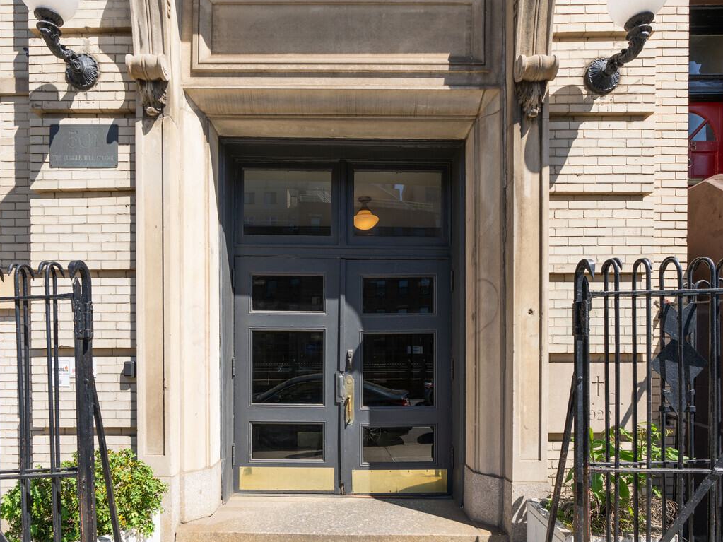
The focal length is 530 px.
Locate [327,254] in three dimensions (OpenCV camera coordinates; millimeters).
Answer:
(-312, -155, 4807)

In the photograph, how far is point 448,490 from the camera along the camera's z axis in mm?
4807

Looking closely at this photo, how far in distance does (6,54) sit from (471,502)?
5402mm

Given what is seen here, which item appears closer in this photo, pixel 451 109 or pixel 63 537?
pixel 63 537

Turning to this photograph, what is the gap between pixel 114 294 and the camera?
405 cm

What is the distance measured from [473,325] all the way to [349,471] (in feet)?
5.76

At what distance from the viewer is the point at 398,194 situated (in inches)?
194

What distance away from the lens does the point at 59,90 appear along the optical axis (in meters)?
4.04

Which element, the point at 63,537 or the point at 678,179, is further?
the point at 678,179

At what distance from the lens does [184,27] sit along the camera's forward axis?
4143 mm

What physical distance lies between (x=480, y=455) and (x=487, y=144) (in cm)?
249

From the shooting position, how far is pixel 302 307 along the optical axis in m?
4.81

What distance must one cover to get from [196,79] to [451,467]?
3963 millimetres

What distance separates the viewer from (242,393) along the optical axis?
4.73 meters

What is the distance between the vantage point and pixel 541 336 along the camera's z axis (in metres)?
4.03

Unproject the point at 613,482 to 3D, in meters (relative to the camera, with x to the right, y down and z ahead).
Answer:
(1.78, 1.50, 3.84)

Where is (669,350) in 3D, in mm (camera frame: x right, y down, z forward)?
(1820, 468, 3200)

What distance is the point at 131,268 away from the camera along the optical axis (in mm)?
4048

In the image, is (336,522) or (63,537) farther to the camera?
(336,522)

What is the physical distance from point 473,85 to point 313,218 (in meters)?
1.78

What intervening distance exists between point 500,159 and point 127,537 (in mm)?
3822
